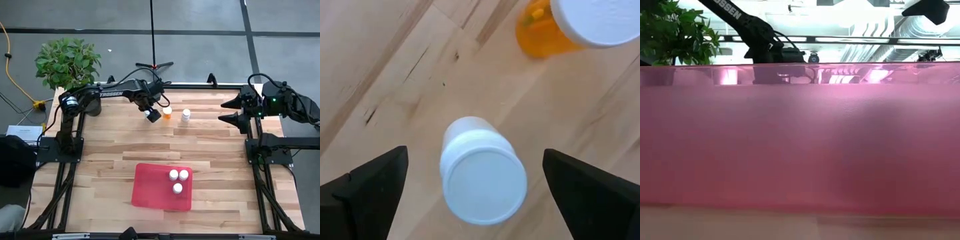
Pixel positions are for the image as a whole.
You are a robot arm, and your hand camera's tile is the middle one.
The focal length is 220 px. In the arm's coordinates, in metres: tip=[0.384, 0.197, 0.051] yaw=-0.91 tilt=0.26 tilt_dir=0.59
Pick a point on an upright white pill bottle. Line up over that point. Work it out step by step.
Upright white pill bottle: pixel (483, 171)
Going straight down, the gripper lands at: (479, 159)
Gap right in the image ~ -0.001 m
Gap up in the image ~ 0.001 m
Image right, in the arm's axes = (cos(yaw), sin(yaw)) = (cos(-0.91), sin(-0.91)) = (0.614, -0.790)
Image up, in the arm's axes = (-sin(yaw), cos(yaw)) = (0.790, 0.614)
Move = gap right * image right + gap up * image up = -0.001 * (0.614, -0.790) + 0.001 * (0.790, 0.614) = (0.000, 0.001) m
Goal = tip + move = (0.384, 0.197) + (0.000, 0.001) = (0.384, 0.198) m
Length of the move = sqrt(0.000**2 + 0.001**2) = 0.001 m
Lined up before moving (within 0.02 m)? 0.001 < 0.02, so yes
